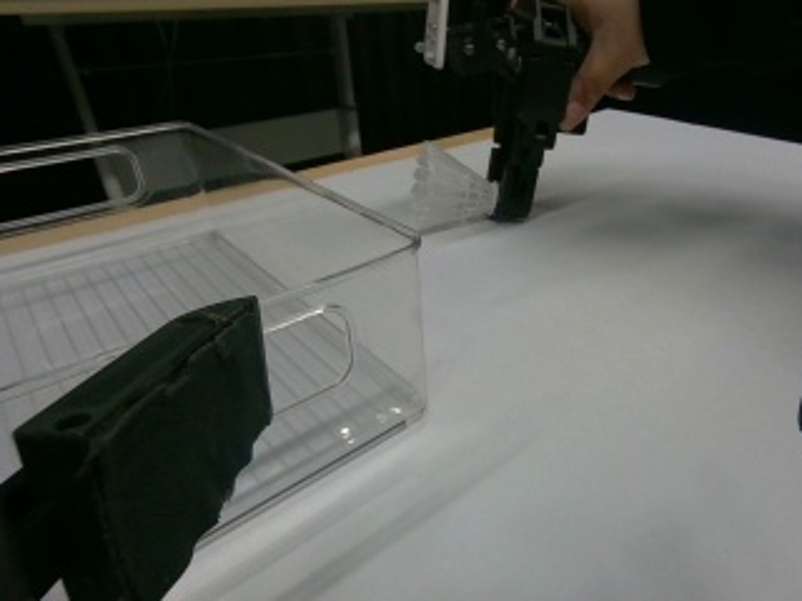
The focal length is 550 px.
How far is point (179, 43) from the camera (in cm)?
180.7
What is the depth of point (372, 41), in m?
2.188
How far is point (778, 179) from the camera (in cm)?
49.4
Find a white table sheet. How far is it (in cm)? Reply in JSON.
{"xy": [602, 472], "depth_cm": 20.3}
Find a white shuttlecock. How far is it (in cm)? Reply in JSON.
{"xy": [454, 194], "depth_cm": 38.0}
